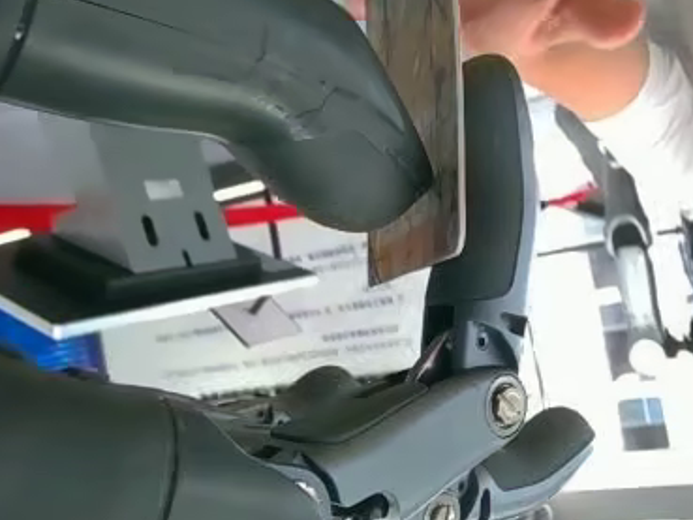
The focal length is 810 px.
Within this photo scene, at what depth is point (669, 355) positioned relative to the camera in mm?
1809

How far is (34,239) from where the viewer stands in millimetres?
1332

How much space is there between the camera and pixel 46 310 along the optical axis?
42.95 inches

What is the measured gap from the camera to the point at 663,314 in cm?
184.4

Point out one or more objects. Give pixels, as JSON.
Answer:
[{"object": "thin brown card", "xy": [415, 25]}]

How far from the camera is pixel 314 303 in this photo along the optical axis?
596.7 cm

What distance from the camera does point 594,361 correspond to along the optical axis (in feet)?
17.819

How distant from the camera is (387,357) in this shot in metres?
5.680
